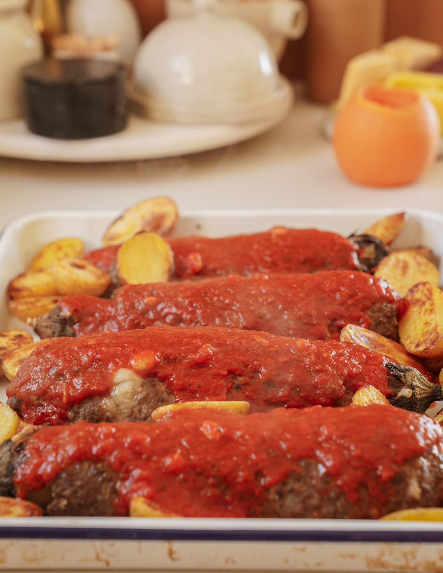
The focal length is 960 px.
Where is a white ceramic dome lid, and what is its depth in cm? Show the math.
Position in the image: (205, 61)
Endpoints: (135, 61), (276, 61)
Apparent size = 276 - 135 = 141 px
Real size ≈ 11.5 cm
Depth = focal length × real size / apparent size = 960 × 11.5 / 141 = 78.3 cm
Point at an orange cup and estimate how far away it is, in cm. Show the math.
Position in the image: (386, 135)
Endpoints: (336, 155), (437, 116)
Apparent size = √((437 - 336)² + (155 - 116)²) = 108 px
Real size ≈ 8.5 cm
Depth = focal length × real size / apparent size = 960 × 8.5 / 108 = 75.6 cm
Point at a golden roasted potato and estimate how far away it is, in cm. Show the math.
Position in the image: (201, 406)
Endpoints: (152, 412), (249, 404)
Apparent size = √((249 - 152)² + (412 - 404)²) = 97 px
Real size ≈ 4.7 cm
Depth = focal length × real size / apparent size = 960 × 4.7 / 97 = 46.5 cm
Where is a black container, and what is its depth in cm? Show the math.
Position in the image: (74, 98)
Endpoints: (24, 95), (126, 100)
Apparent size = √((126 - 24)² + (100 - 95)²) = 102 px
Real size ≈ 8.0 cm
Depth = focal length × real size / apparent size = 960 × 8.0 / 102 = 75.3 cm
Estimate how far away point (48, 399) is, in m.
0.475
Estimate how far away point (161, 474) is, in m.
0.434
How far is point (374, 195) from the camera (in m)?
0.761
